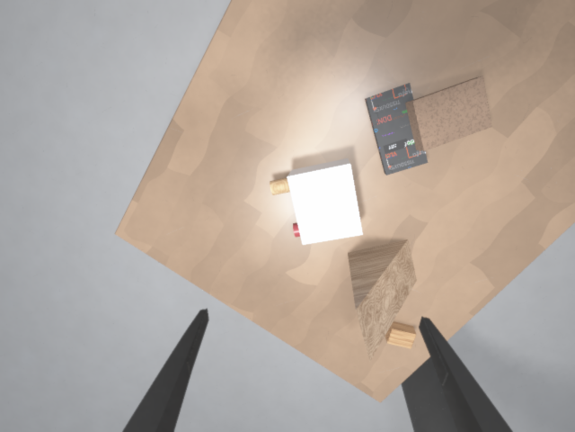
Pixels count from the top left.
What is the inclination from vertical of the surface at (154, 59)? around 90 deg
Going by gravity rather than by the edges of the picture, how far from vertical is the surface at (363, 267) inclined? around 0 deg
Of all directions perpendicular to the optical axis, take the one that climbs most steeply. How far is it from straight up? around 71 deg
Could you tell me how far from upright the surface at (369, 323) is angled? around 31 deg
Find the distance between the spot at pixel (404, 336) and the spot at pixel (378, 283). around 0.16 m
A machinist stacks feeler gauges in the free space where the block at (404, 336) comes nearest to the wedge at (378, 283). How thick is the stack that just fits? around 0.06 m
